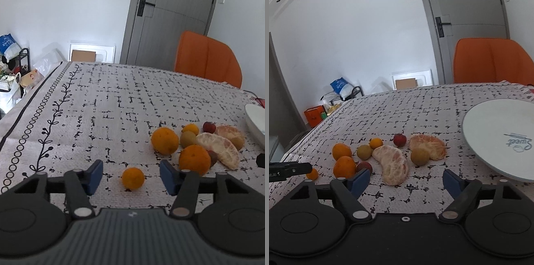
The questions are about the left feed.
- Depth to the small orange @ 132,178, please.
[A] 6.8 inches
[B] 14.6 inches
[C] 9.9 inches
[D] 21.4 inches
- [A] 6.8 inches
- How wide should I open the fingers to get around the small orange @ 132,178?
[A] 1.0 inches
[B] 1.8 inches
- [A] 1.0 inches
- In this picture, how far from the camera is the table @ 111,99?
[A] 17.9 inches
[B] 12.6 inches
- [B] 12.6 inches
